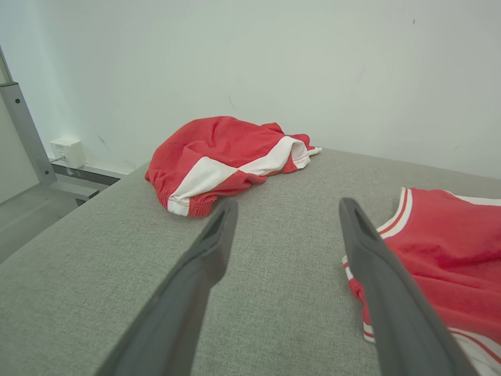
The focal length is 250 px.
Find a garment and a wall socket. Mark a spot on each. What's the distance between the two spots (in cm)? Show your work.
Garment: pixel (499, 271), depth: about 22.5 cm
Wall socket: pixel (69, 149), depth: about 80.8 cm
Offset in the image plane: about 93.7 cm
Depth offset = 80.8 - 22.5 = 58.3 cm
Straight-line distance = sqrt(offset in the image plane^2 + depth offset^2) = sqrt(93.7^2 + 58.3^2) = 110.4 cm
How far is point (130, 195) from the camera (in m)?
0.325
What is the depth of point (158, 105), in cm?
71.7
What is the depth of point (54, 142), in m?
0.811
